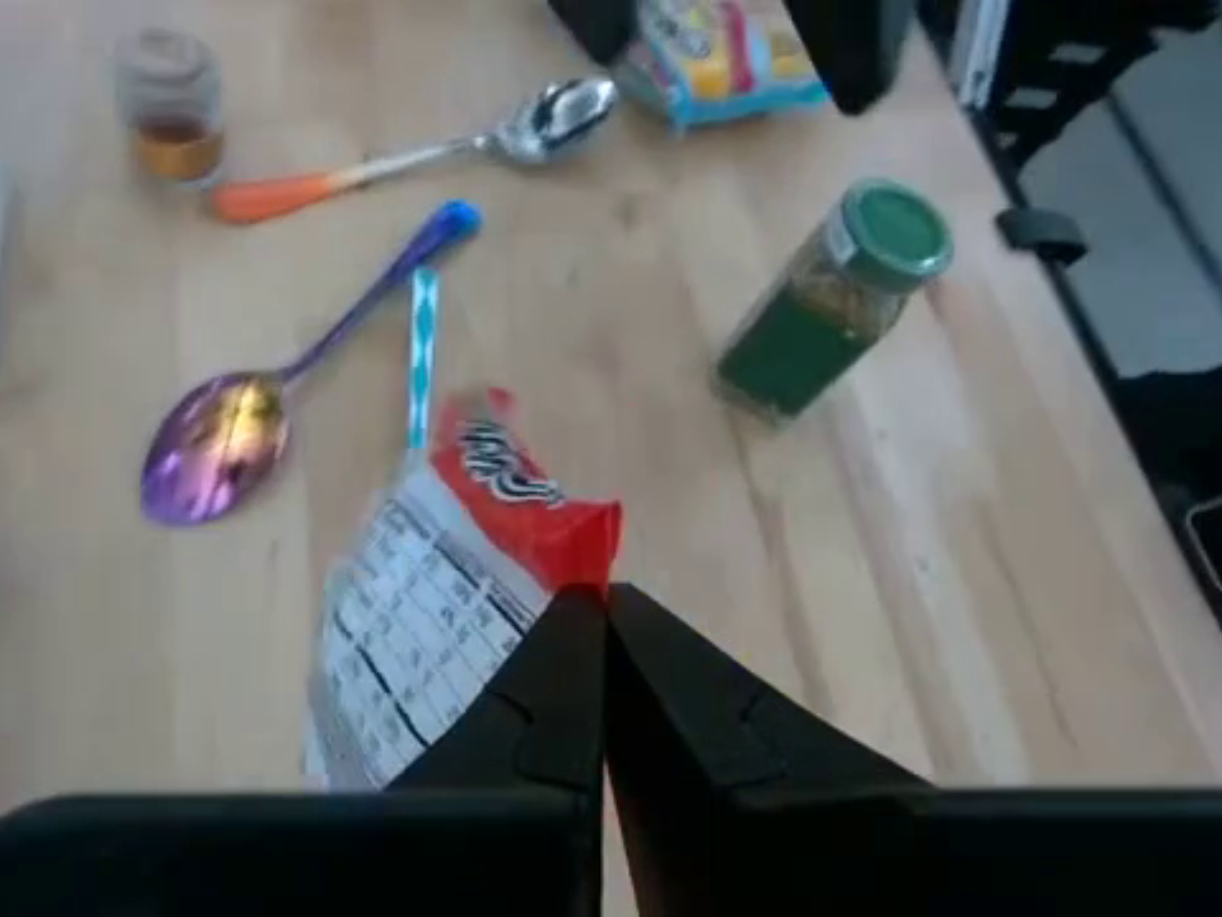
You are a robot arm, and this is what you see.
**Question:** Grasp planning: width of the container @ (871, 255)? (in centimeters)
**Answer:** 4.4 cm

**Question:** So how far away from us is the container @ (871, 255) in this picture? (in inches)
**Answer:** 11.3 in

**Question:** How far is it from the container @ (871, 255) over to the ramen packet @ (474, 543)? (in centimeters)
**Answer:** 22.0 cm

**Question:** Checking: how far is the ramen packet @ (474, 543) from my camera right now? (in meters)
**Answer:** 0.133 m

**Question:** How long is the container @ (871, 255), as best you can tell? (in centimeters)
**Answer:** 10.8 cm

